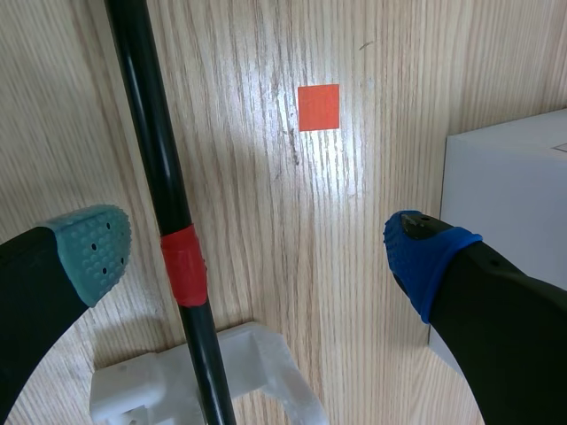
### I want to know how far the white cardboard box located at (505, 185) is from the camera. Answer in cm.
It's about 16.0cm away.

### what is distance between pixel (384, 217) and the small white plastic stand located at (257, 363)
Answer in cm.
I get 10.0cm.

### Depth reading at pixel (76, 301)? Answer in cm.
Roughly 9.2cm.

